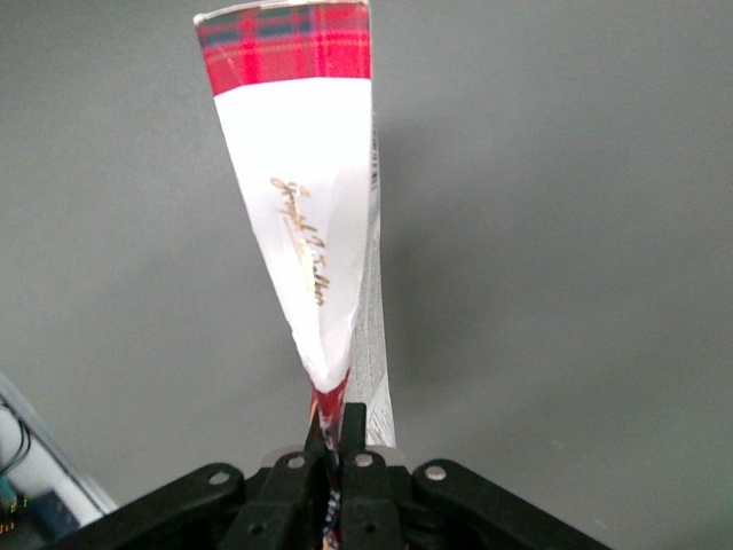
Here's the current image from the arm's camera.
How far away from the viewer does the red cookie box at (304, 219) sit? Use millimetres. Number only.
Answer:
122
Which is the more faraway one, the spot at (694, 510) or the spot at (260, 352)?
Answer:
spot at (694, 510)
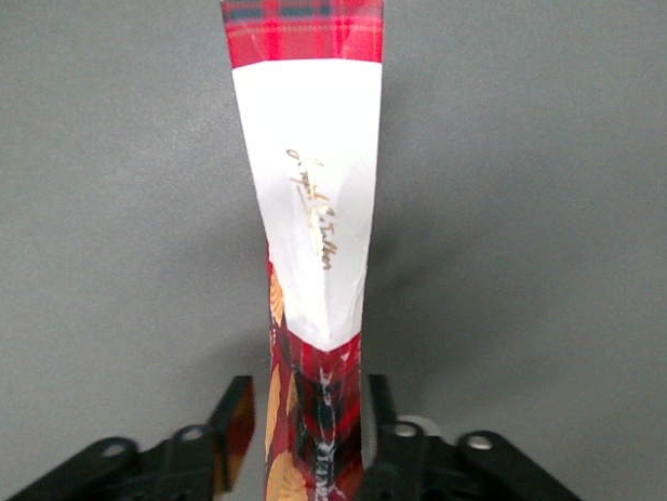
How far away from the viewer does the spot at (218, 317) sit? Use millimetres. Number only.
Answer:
232
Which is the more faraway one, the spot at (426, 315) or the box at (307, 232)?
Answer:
spot at (426, 315)
